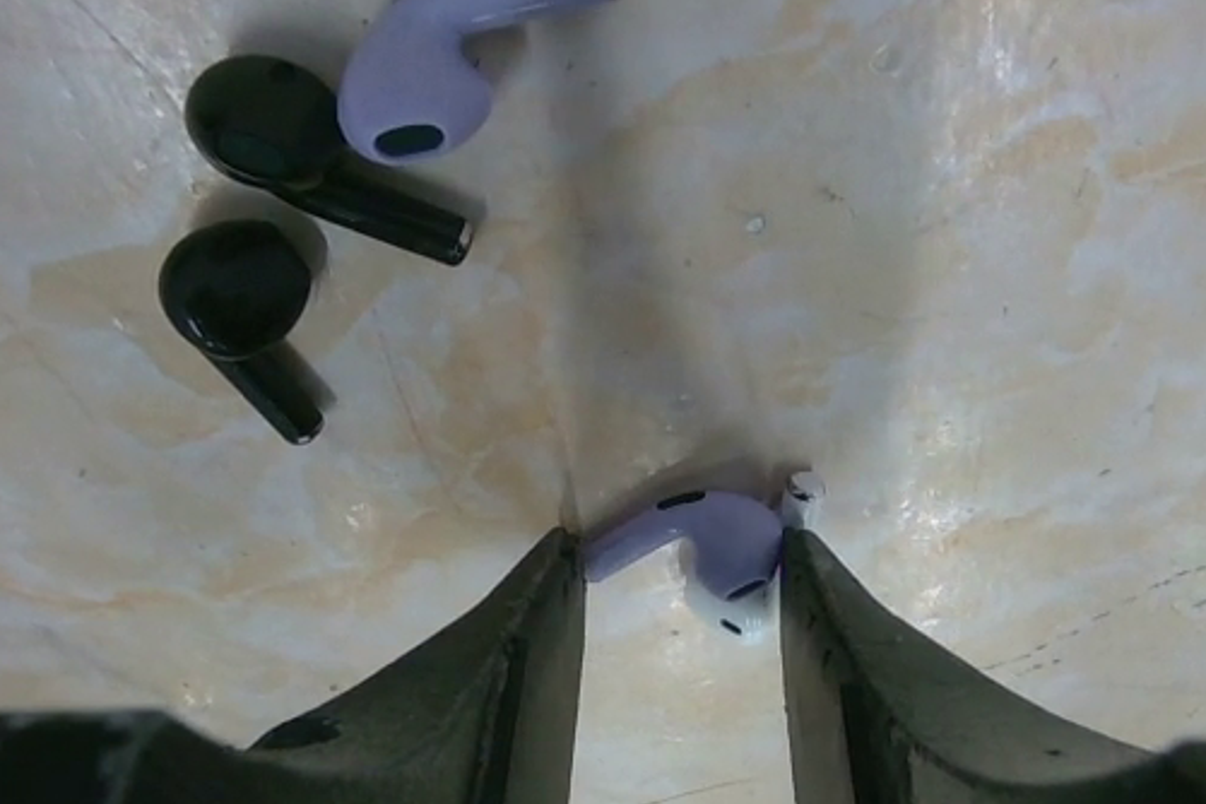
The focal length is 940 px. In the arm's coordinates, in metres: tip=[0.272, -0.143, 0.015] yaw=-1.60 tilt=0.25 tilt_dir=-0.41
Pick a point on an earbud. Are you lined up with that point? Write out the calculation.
Earbud: at (412, 95)
Where the gripper would land: (684, 550)
Error right in the image ≈ -0.027 m
Error up in the image ≈ 0.077 m
Image right, in the arm's axes = (cos(yaw), sin(yaw)) = (cos(-1.60), sin(-1.60)) = (-0.029, -1.000)
Image up, in the arm's axes = (-sin(yaw), cos(yaw)) = (1.000, -0.029)
Move = error right · image right + error up · image up = -0.027 · (-0.029, -1.000) + 0.077 · (1.000, -0.029) = (0.078, 0.025) m
Goal = tip + move = (0.272, -0.143) + (0.078, 0.025) = (0.350, -0.118) m
Distance to move = √(0.078² + 0.025²) = 0.082 m
Lined up (within 0.02 m)? 0.082 ≥ 0.02, so no
